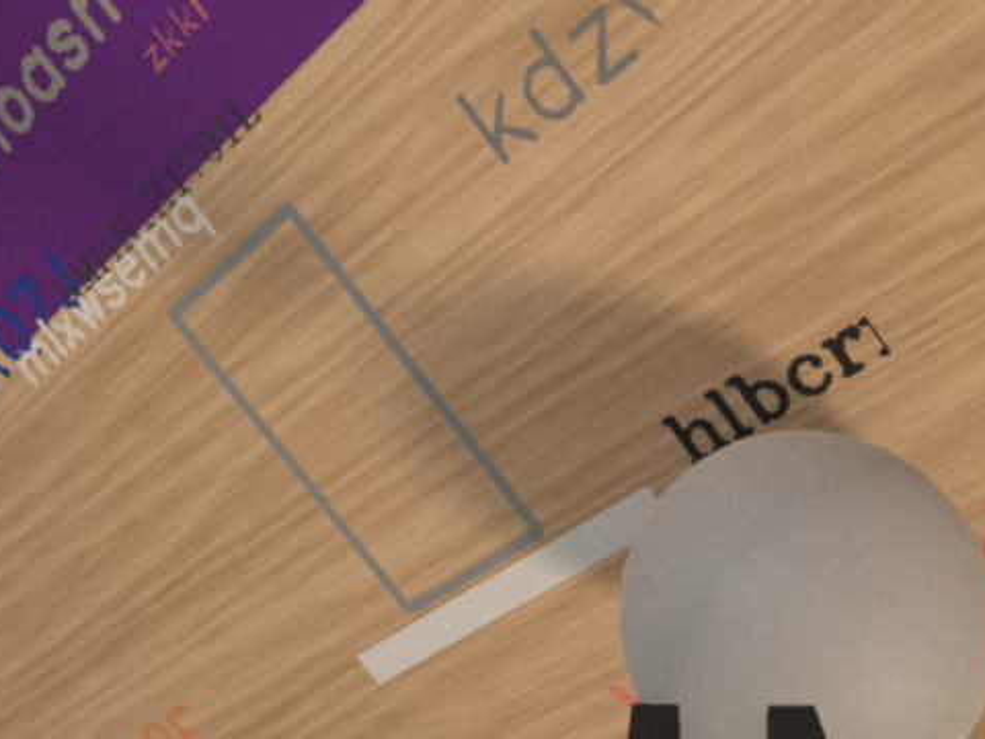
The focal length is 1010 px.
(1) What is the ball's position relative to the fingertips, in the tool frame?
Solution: right 14 millimeters, then up 11 millimeters, then forward 20 millimeters
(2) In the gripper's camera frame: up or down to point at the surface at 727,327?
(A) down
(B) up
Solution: B
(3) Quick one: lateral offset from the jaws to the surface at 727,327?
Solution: right 6 millimeters
